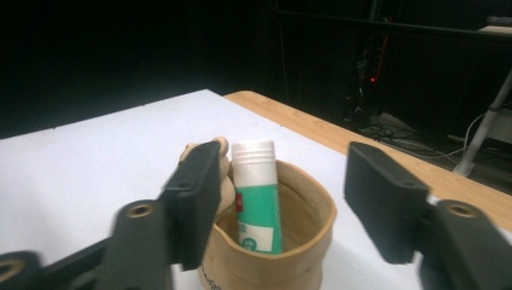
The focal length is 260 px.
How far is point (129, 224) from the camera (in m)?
0.059
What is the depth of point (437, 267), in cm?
6.1
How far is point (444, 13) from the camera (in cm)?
145.8
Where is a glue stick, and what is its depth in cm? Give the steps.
Location: (252, 160)
Endpoints: (236, 199), (278, 196)
Size in pixels = sqrt((278 - 236)^2 + (199 - 196)^2) = 42 px
True size ≈ 2.4 cm
Distance from the camera = focal length * true size / size in pixels = 260 * 2.4 / 42 = 14.9 cm
